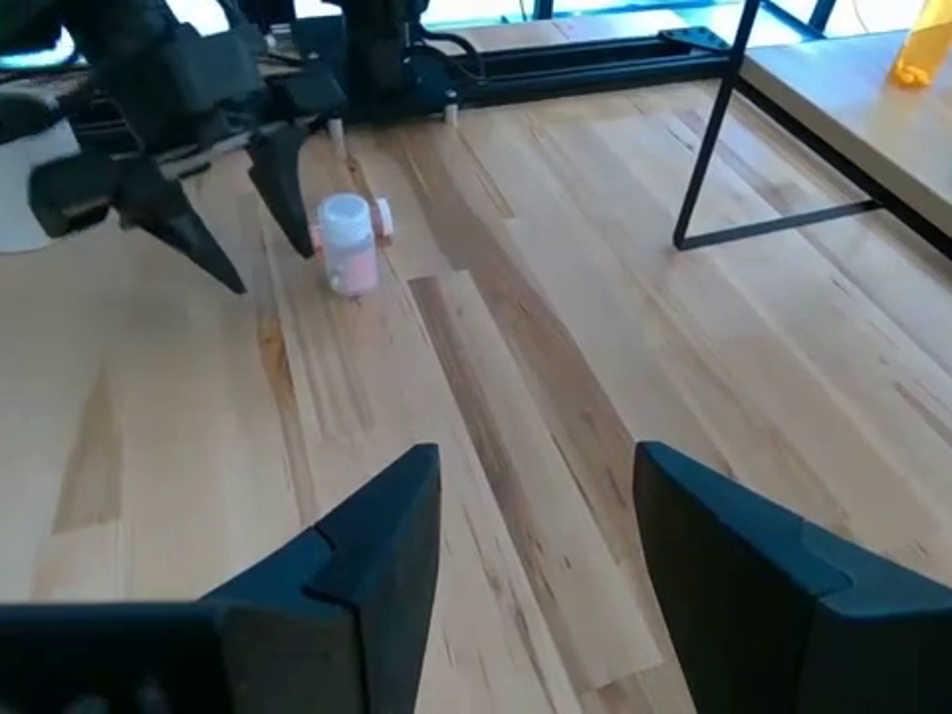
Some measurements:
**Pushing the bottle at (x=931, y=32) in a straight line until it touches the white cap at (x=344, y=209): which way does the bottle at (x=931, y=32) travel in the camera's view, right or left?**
left

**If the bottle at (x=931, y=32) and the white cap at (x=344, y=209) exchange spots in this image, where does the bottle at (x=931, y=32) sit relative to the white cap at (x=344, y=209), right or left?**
left

